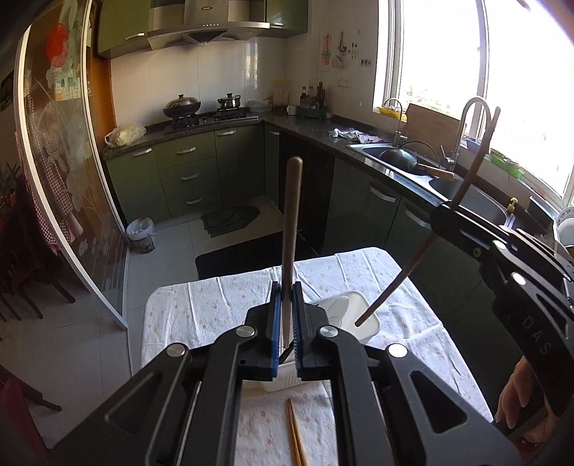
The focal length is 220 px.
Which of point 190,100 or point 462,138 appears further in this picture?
point 190,100

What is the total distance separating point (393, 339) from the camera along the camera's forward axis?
0.347m

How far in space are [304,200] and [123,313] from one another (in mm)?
1370

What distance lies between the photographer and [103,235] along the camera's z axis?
1052 millimetres

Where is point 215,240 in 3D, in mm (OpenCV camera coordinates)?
(-542, 44, 1652)

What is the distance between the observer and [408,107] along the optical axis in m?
1.037

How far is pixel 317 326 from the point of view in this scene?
0.083m

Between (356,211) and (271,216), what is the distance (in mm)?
1032

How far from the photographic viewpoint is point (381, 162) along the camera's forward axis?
0.839m

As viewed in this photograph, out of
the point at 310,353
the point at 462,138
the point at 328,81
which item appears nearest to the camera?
the point at 310,353

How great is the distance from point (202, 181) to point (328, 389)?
5.637 feet

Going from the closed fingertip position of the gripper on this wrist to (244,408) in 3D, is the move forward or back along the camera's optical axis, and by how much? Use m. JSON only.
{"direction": "forward", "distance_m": 0.127}

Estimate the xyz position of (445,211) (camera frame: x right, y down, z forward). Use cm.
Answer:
(9.3, -1.4, 10.3)

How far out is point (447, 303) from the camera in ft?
1.968

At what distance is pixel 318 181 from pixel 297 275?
820mm

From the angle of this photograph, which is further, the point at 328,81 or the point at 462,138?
the point at 328,81

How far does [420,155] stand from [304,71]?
1.404 m

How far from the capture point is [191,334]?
1.158ft

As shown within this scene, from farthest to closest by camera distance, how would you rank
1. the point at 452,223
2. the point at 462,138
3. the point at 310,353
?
the point at 462,138, the point at 452,223, the point at 310,353

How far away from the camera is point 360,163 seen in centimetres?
84.1

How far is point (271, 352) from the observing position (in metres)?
0.072

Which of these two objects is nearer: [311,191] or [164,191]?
[311,191]

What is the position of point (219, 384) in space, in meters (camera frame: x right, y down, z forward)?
(-0.019, 0.044, 0.052)

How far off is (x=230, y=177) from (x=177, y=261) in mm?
807

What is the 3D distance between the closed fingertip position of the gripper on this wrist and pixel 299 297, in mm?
32

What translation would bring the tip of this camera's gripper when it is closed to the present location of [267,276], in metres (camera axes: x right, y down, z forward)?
(-0.039, 0.054, 0.341)

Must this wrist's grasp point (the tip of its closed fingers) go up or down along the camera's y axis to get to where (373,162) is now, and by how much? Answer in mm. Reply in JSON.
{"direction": "up", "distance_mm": 333}
